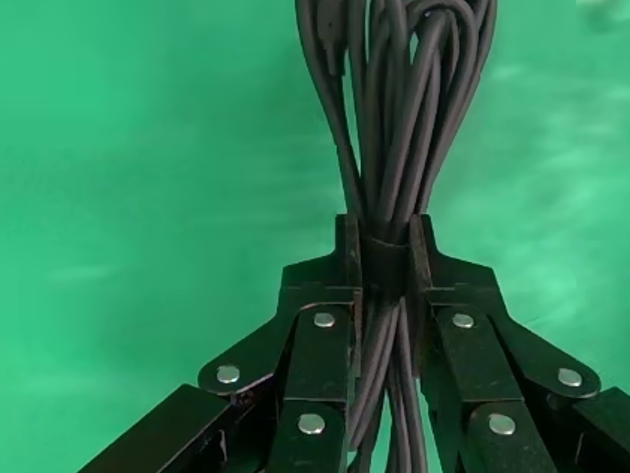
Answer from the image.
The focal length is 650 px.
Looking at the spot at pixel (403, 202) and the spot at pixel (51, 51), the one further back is the spot at pixel (51, 51).
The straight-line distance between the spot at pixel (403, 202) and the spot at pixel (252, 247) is 8.2 cm.
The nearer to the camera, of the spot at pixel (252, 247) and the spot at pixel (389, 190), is the spot at pixel (389, 190).
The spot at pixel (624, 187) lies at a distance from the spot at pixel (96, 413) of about 20.4 cm.
